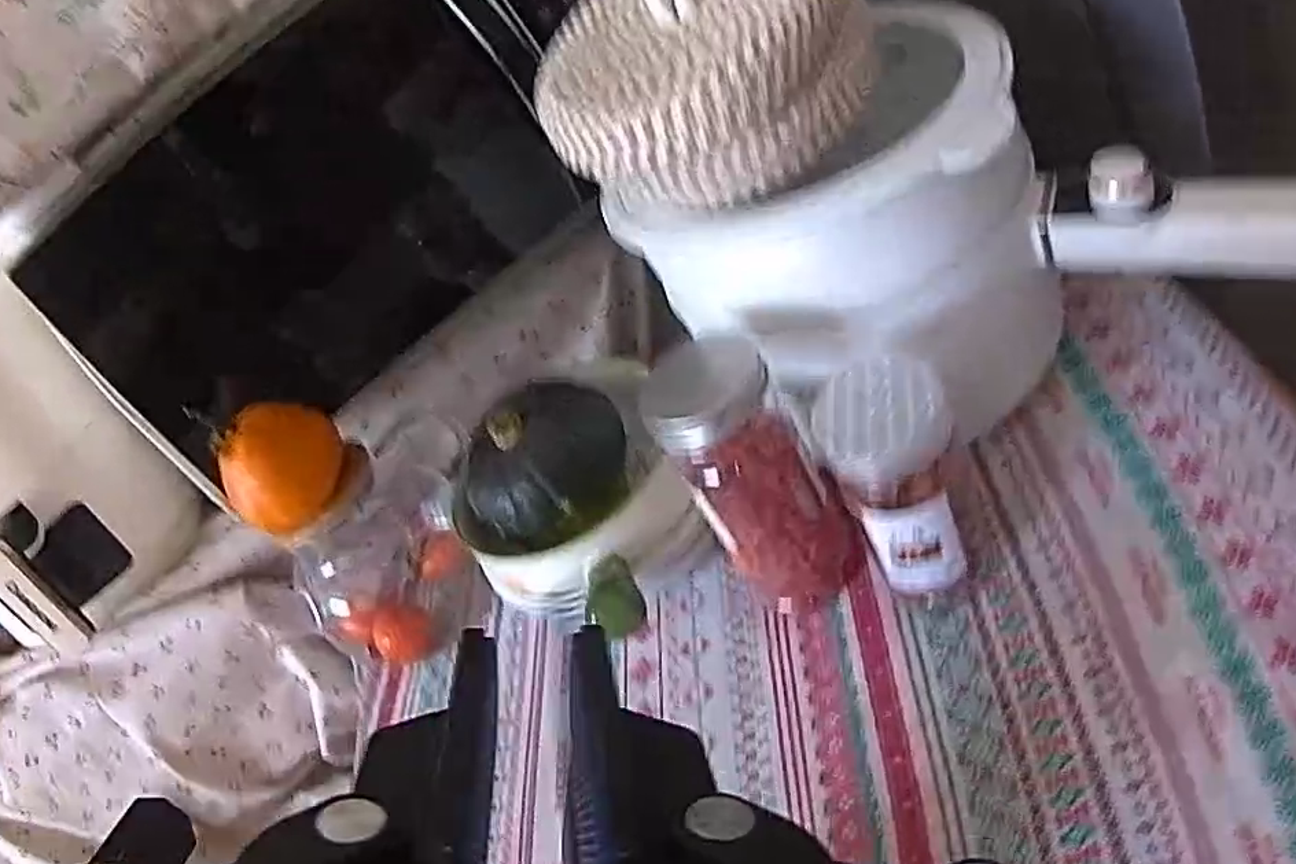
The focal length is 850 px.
Leaving out the nearer of the dark squash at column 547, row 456 and the woven lid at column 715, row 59 to the camera, is the woven lid the one left?
[A] yes
[B] no
Answer: [B]
If a background remover erased everything farther away than the nearer of the woven lid and the dark squash, would the woven lid be erased?
[A] no
[B] yes
Answer: [A]
